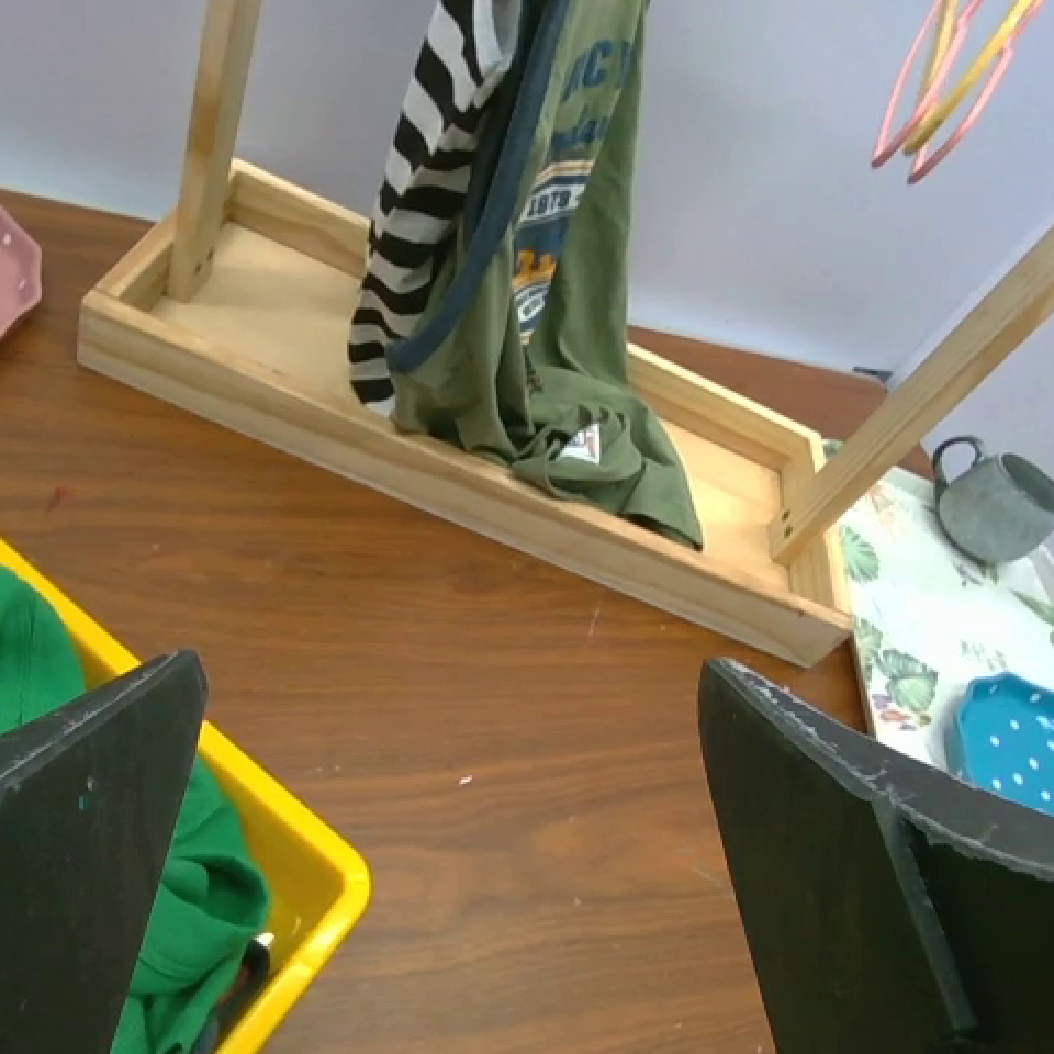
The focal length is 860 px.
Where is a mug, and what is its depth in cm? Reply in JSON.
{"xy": [1000, 510], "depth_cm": 79.6}
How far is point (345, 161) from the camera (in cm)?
73.4
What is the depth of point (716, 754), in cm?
13.7
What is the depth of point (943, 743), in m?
0.653
